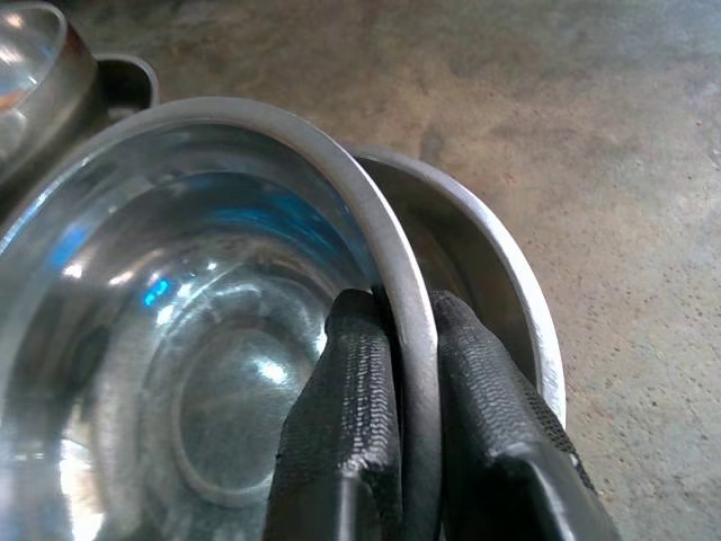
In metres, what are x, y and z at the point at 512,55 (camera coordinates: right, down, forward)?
(0.076, -0.107, 0.233)

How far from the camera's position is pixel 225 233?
0.152m

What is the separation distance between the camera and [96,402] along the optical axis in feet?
0.497

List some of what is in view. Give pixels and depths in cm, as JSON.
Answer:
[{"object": "steel plate", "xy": [496, 254], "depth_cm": 13.5}]

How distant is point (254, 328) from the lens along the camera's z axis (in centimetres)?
15.4

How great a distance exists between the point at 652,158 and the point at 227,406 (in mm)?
182

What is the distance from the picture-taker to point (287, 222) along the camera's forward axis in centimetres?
13.7

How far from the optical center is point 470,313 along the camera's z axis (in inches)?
3.24

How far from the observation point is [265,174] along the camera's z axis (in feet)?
0.417

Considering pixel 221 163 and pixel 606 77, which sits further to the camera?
pixel 606 77

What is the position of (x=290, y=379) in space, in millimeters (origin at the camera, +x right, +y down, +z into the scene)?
(-23, 36, 143)

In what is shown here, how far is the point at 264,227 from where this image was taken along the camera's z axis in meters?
0.144

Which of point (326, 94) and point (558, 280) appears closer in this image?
point (558, 280)

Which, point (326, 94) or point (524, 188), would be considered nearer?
point (524, 188)

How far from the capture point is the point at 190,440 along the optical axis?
0.483ft

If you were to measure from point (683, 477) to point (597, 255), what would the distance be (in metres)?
0.072

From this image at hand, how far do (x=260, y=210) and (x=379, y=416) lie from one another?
94 mm

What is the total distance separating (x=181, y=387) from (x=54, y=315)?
0.046 meters
